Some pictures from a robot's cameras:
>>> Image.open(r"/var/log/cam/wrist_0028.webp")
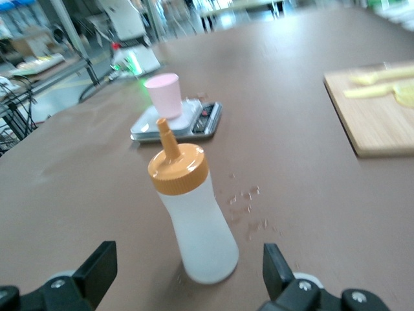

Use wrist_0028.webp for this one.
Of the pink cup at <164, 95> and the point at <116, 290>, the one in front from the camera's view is the point at <116, 290>.
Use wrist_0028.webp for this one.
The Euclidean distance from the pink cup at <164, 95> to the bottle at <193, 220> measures 0.366 metres.
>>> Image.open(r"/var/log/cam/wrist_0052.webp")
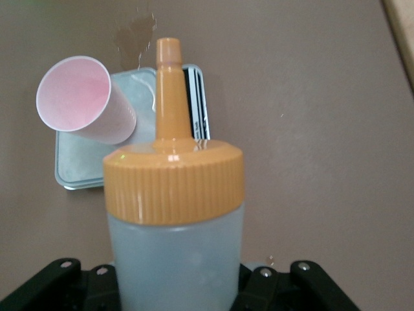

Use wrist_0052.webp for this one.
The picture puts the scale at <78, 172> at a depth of 0.311 metres.
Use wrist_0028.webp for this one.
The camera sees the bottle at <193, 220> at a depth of 0.235 metres.
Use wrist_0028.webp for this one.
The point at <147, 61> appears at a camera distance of 1.059 metres.
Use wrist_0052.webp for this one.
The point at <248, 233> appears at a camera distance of 0.300 metres.
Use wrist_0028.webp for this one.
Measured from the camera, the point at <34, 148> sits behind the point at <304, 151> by 0.254 metres.
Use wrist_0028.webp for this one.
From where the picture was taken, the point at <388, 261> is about 0.271 metres away.
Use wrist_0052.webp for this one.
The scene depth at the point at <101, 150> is 0.313 metres.
